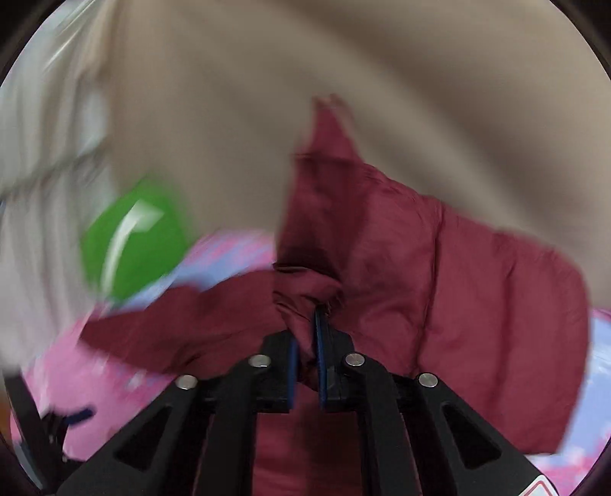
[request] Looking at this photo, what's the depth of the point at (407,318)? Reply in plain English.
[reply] Maybe 0.133 metres.
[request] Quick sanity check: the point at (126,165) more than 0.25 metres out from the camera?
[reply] Yes.
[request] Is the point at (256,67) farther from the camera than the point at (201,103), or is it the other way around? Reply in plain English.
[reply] The point at (201,103) is further.
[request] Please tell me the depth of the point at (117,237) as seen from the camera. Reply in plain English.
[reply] Approximately 0.438 metres.
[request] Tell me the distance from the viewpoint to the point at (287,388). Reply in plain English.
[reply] Roughly 0.069 metres.
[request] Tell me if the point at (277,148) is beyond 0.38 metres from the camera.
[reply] No.
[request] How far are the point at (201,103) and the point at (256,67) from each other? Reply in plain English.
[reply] 0.130 metres or so.
